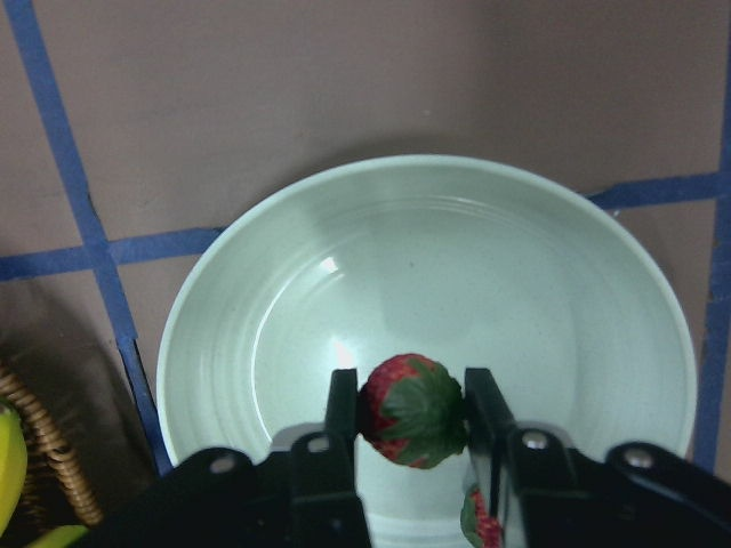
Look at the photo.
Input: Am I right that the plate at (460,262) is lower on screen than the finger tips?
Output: No.
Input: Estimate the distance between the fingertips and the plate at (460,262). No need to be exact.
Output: About 0.06 meters.
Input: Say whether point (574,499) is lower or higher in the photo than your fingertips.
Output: Lower.
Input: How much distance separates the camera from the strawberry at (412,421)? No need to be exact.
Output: About 0.15 meters.
